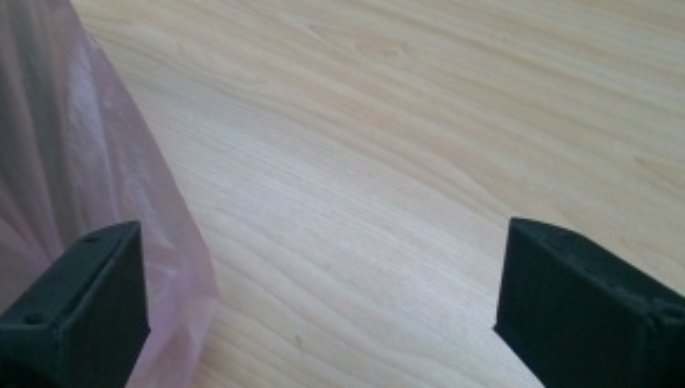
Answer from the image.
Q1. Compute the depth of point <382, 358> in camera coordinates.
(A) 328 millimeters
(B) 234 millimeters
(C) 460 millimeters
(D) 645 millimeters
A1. (B)

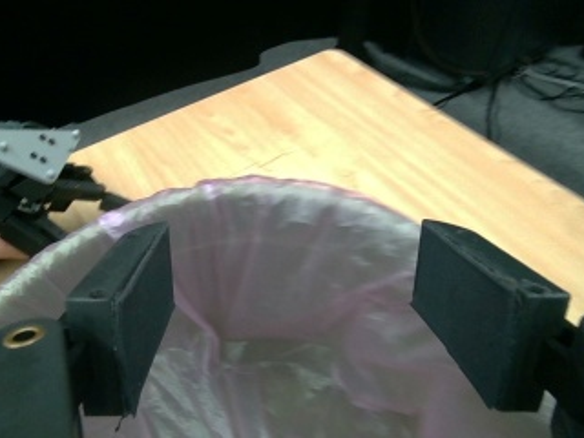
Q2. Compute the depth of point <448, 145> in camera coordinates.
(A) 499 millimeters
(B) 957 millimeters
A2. (A)

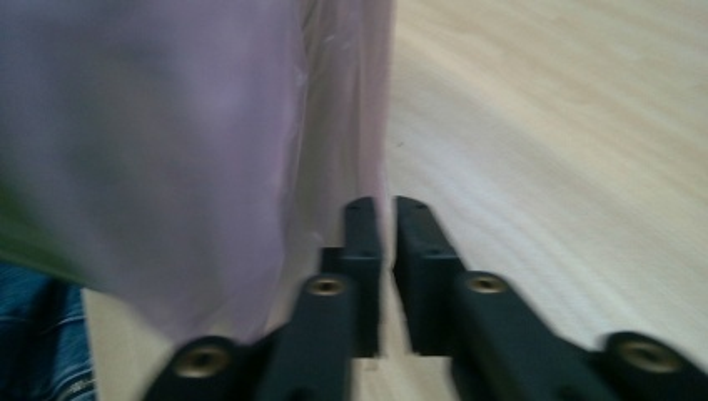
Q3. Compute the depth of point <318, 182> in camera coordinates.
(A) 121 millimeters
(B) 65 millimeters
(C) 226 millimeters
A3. (C)

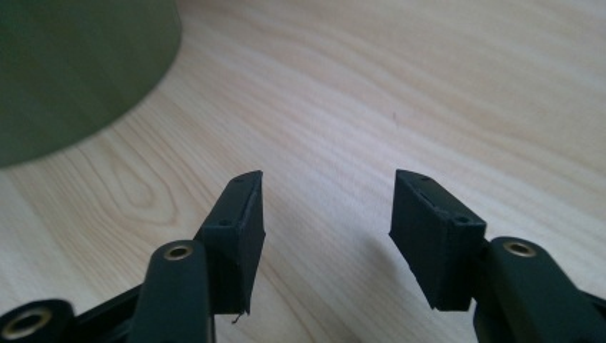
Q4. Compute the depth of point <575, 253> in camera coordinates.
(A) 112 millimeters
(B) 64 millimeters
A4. (A)

